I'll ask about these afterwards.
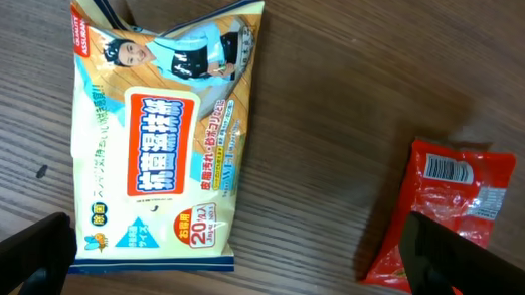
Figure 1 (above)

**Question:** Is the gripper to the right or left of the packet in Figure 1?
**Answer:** right

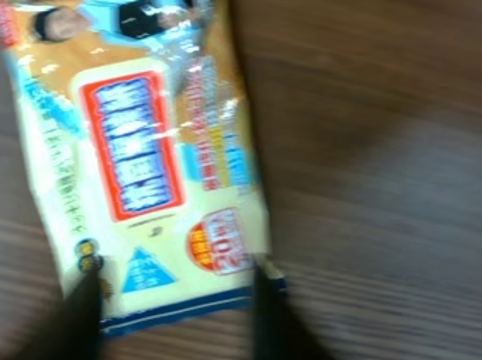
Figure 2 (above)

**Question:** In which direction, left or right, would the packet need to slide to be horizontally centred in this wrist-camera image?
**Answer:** right

